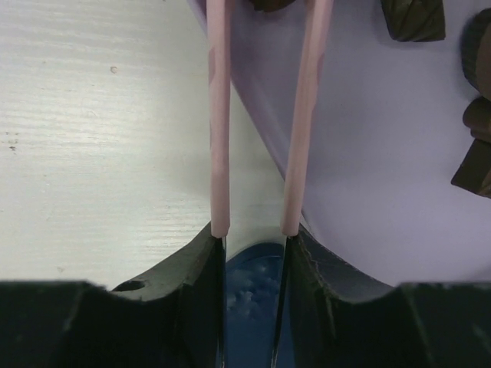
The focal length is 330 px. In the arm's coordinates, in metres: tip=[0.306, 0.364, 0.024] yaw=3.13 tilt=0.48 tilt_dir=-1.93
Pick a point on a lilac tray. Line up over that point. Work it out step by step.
Lilac tray: pixel (409, 228)
Where the gripper would land: (249, 207)
Offset right in the image: about 0.087 m
Offset up in the image: about -0.019 m
Image right, in the arm's axes = (cos(yaw), sin(yaw)) = (cos(3.13), sin(3.13)) = (-1.000, 0.012)
Image up, in the arm's axes = (-sin(yaw), cos(yaw)) = (-0.012, -1.000)
Move = offset right * image right + offset up * image up = 0.087 * (-1.000, 0.012) + (-0.019) * (-0.012, -1.000) = (-0.087, 0.020) m
New position = tip + move = (0.306, 0.364) + (-0.087, 0.020) = (0.219, 0.384) m
Length of the move = sqrt((-0.087)^2 + 0.020^2) = 0.089 m
Lined up to begin with (within 0.02 m)? 0.089 >= 0.02, so no
